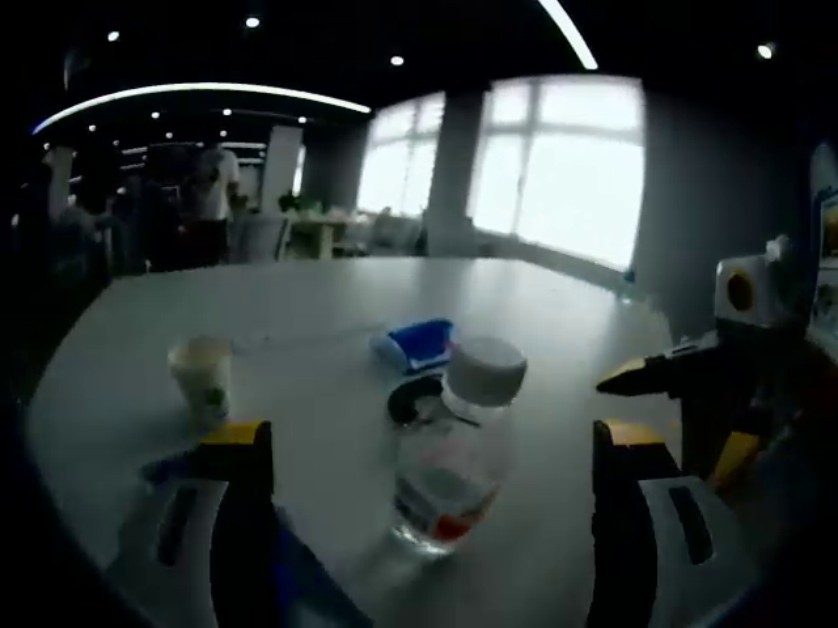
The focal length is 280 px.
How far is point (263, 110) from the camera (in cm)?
330.0
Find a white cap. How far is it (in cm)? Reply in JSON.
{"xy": [487, 366], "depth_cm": 9.6}
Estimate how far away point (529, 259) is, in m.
2.347
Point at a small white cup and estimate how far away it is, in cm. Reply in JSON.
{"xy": [202, 376], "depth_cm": 18.0}
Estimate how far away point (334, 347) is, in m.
0.420
